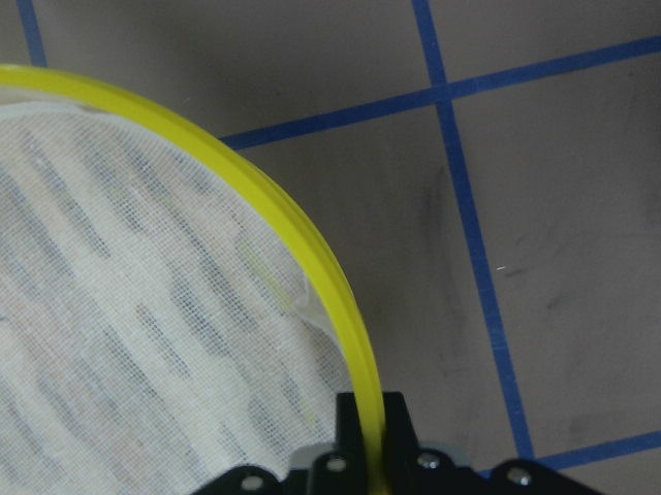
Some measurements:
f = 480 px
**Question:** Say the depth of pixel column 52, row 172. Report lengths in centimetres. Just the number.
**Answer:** 15.5

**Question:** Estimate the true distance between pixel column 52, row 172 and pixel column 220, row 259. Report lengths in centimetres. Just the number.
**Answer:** 6.1

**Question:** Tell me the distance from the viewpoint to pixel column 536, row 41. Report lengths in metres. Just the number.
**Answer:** 0.292

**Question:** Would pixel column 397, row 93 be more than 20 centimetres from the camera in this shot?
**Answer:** Yep

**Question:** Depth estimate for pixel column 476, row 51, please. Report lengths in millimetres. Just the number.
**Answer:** 293

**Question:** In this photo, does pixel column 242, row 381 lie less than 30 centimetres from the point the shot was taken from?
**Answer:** Yep

